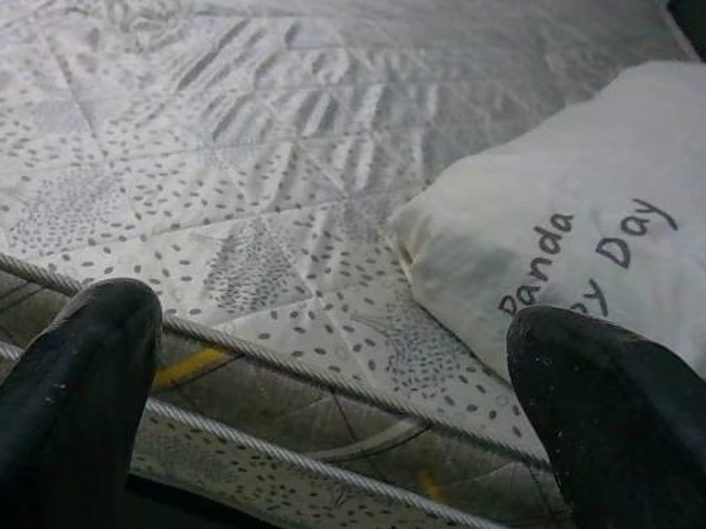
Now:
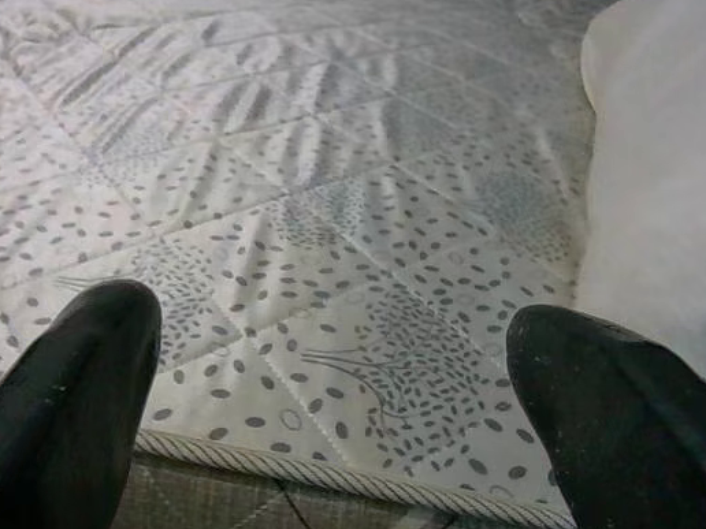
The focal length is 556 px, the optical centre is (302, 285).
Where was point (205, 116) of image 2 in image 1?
[288, 119]
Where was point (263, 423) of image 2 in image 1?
[324, 352]
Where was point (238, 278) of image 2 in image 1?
[312, 255]
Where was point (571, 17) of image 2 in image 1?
[590, 70]
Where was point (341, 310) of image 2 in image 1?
[378, 291]
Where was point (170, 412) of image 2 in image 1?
[268, 335]
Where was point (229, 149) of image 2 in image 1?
[305, 152]
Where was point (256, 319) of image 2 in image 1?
[323, 286]
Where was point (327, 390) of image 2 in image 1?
[365, 340]
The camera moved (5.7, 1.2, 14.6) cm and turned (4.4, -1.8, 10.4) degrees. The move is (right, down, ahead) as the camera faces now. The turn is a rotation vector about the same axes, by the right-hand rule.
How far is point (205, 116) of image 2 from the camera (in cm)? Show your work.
In image 1: (288, 119)
Lens distortion: small
With the camera's turn undone = (288, 119) rotated by (-4.4, 1.8, -10.4) degrees = (280, 168)
Parallax in x = 280 - 205 = 75 px
Pixels from centre = 280 - 302 = -22 px
Depth = (focal length × move right - pixels from centre × move ahead) / parallax = (556 × 5.7 - (-22) × 14.6) / 75 = (3169.2 - (-321.2)) / 75 = 3490.4 / 75 = 46.5 cm
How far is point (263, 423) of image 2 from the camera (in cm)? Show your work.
In image 1: (324, 352)
Lens distortion: small
With the camera's turn undone = (324, 352) rotated by (-4.4, 1.8, -10.4) degrees = (358, 389)
Parallax in x = 358 - 263 = 95 px
Pixels from centre = 358 - 302 = 56 px
Depth = (focal length × move right - pixels from centre × move ahead) / parallax = (556 × 5.7 - 56 × 14.6) / 95 = (3169.2 - 817.6) / 95 = 2351.6 / 95 = 24.8 cm
